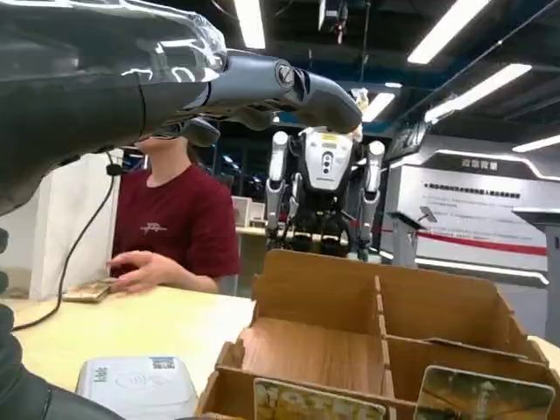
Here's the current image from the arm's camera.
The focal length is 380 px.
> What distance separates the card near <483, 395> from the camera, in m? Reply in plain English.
The card near <483, 395> lies at roughly 0.17 m from the camera.
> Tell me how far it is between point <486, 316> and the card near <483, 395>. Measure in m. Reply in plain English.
The direct distance between point <486, 316> and the card near <483, 395> works out to 0.15 m.
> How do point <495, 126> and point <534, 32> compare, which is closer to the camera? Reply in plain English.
Between point <495, 126> and point <534, 32>, the one more in the foreground is point <534, 32>.
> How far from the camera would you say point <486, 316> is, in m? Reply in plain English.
The camera depth at point <486, 316> is 0.30 m.
